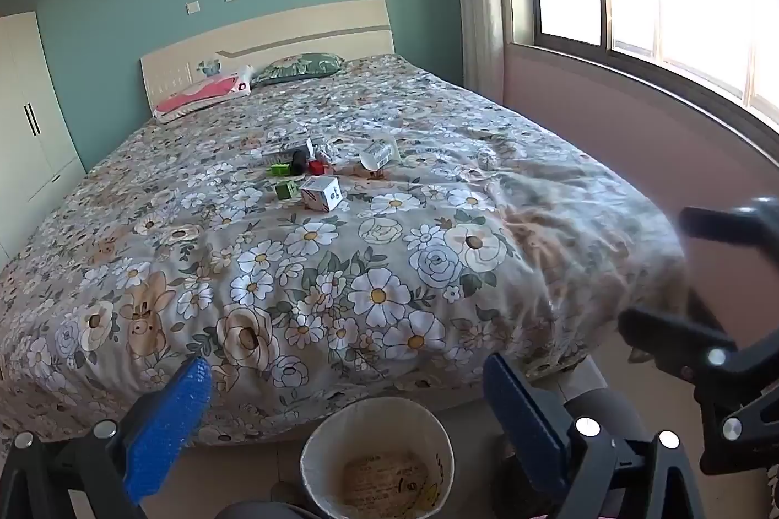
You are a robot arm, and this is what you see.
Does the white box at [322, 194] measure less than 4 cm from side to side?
Nope
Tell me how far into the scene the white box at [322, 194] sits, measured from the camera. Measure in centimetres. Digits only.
55.2
